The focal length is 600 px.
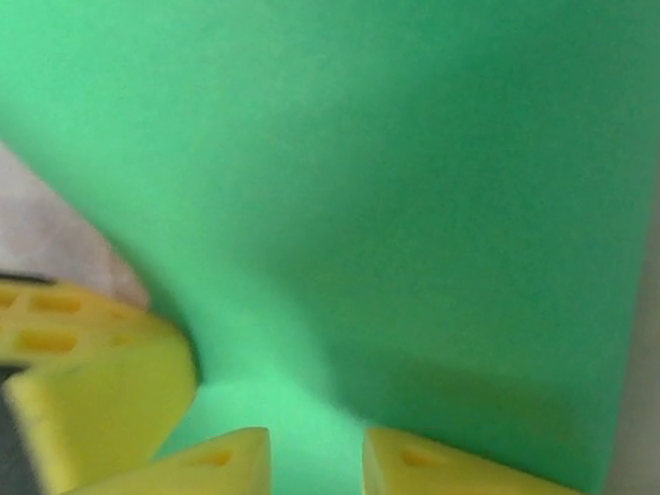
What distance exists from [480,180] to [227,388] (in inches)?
2.76

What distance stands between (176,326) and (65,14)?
0.223ft

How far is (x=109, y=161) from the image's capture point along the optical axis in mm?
126

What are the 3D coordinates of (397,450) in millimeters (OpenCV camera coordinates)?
(9, 27, 81)

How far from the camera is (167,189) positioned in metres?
0.117

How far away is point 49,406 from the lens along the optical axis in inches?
3.57

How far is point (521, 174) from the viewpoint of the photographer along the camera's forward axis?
0.074 metres

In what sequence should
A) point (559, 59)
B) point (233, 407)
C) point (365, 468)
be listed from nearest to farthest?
point (559, 59) → point (365, 468) → point (233, 407)

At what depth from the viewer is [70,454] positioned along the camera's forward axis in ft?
0.297

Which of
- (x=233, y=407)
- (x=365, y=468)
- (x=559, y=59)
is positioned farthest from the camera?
(x=233, y=407)

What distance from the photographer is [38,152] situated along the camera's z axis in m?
0.141

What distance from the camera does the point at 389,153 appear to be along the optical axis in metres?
0.083

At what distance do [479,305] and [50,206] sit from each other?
113 millimetres

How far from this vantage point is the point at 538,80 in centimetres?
6.8

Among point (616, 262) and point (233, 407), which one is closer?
point (616, 262)

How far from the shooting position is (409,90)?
77 millimetres

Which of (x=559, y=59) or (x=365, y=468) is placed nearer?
(x=559, y=59)

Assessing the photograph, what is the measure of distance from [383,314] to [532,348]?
0.074 ft

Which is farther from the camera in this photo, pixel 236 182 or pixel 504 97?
pixel 236 182

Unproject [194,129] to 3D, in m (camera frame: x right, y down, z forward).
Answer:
(-0.025, -0.022, 0.107)

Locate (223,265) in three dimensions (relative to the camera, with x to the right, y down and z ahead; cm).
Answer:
(-2.0, 0.3, 11.2)

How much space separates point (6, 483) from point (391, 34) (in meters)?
0.083

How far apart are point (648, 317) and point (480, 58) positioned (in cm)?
3.7
